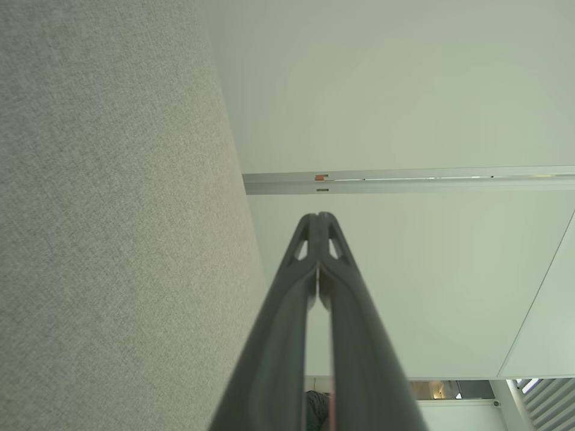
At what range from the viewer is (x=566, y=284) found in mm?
842

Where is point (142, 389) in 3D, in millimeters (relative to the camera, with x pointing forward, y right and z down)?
(235, -113, 137)

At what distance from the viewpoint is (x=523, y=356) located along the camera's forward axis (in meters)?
1.032

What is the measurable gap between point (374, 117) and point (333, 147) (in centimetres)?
12.6

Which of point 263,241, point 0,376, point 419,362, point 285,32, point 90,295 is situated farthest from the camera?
point 419,362

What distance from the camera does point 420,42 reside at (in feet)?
1.902

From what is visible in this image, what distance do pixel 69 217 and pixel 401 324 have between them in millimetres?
1114

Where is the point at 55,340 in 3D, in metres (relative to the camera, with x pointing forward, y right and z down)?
(0.166, -0.129, 0.069)

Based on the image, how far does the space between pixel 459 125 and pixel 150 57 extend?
67.7cm

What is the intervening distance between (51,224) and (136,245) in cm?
6.6

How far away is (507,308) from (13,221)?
123.3cm

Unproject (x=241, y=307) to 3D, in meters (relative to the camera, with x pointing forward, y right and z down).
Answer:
(0.443, -0.068, 0.137)

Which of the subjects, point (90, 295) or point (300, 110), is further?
point (300, 110)

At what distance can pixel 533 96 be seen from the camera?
0.595 metres

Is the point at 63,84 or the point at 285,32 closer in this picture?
the point at 63,84

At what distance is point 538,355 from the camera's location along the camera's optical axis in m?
1.018

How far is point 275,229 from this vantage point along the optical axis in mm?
924

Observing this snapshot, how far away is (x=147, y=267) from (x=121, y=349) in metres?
0.059

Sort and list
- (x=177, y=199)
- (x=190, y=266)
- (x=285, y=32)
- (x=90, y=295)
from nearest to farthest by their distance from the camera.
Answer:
(x=90, y=295) → (x=177, y=199) → (x=190, y=266) → (x=285, y=32)

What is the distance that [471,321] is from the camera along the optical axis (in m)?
1.003

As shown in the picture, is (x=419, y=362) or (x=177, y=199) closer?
(x=177, y=199)

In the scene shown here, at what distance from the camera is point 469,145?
2.229 feet

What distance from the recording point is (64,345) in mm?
172
